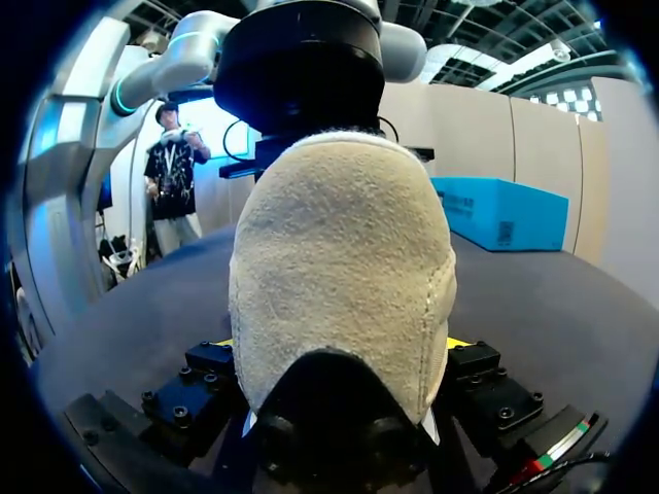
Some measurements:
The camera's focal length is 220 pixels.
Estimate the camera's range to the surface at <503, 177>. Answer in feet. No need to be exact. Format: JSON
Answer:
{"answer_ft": 5}
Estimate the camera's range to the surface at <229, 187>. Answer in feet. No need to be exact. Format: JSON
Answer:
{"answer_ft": 6}
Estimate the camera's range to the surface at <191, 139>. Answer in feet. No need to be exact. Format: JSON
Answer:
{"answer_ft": 4}
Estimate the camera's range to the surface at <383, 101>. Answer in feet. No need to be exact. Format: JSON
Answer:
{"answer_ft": 5}
